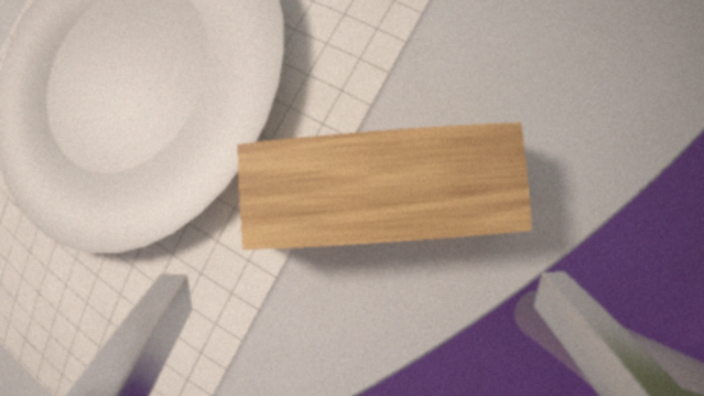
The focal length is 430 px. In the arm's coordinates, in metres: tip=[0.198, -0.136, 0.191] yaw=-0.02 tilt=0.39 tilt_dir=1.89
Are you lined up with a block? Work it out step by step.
Block: pixel (383, 186)
Going straight down, the gripper lands at: (378, 255)
Offset right in the picture ≈ 0.002 m
Offset up in the picture ≈ 0.032 m
Picture right, in the arm's axes = (cos(yaw), sin(yaw)) = (cos(-0.02), sin(-0.02)) = (1.000, -0.020)
Picture up, in the arm's axes = (-sin(yaw), cos(yaw)) = (0.020, 1.000)
Move = offset right × picture right + offset up × picture up = 0.002 × (1.000, -0.020) + 0.032 × (0.020, 1.000) = (0.003, 0.032) m
New position = tip + move = (0.198, -0.136) + (0.003, 0.032) = (0.201, -0.104) m
Length of the move = √(0.003² + 0.032²) = 0.032 m
Lined up (within 0.02 m)? 0.032 ≥ 0.02, so no
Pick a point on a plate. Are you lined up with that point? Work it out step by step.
Plate: pixel (137, 83)
Going straight down, the gripper lands at: (378, 255)
Offset right in the picture ≈ -0.142 m
Offset up in the picture ≈ 0.098 m
Picture right, in the arm's axes = (cos(yaw), sin(yaw)) = (cos(-0.02), sin(-0.02)) = (1.000, -0.020)
Picture up, in the arm's axes = (-sin(yaw), cos(yaw)) = (0.020, 1.000)
Move = offset right × picture right + offset up × picture up = -0.142 × (1.000, -0.020) + 0.098 × (0.020, 1.000) = (-0.140, 0.101) m
New position = tip + move = (0.198, -0.136) + (-0.140, 0.101) = (0.058, -0.035) m
Length of the move = √((-0.140)² + 0.101²) = 0.173 m
Lined up (within 0.02 m)? 0.173 ≥ 0.02, so no
